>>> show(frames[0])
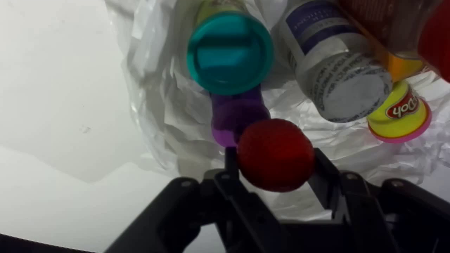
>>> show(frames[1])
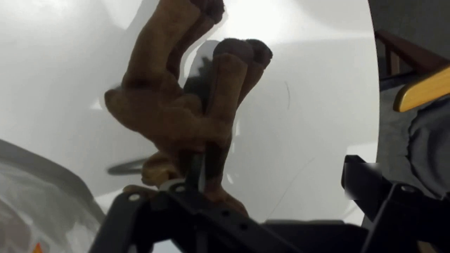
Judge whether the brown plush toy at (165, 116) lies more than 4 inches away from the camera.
yes
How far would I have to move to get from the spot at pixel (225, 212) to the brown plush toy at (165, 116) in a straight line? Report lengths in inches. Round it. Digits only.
5
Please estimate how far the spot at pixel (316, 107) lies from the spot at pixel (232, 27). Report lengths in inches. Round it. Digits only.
5
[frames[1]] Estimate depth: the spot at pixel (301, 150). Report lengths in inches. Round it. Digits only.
12
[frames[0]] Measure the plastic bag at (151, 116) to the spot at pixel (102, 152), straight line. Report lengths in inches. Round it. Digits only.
7
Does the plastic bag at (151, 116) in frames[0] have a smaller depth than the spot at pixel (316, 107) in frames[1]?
yes
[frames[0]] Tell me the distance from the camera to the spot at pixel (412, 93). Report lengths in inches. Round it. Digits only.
8
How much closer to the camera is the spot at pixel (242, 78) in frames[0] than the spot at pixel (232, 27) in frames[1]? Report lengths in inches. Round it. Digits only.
3
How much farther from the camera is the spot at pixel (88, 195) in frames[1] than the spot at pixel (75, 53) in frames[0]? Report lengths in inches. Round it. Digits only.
2
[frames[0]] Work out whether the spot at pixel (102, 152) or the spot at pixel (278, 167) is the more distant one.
spot at pixel (102, 152)
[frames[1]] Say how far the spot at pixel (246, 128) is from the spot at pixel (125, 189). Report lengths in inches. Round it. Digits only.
5
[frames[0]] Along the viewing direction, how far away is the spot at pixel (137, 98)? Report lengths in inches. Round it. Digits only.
5
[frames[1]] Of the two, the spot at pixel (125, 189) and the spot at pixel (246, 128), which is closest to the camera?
spot at pixel (125, 189)
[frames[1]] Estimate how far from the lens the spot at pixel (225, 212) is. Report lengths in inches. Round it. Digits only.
4
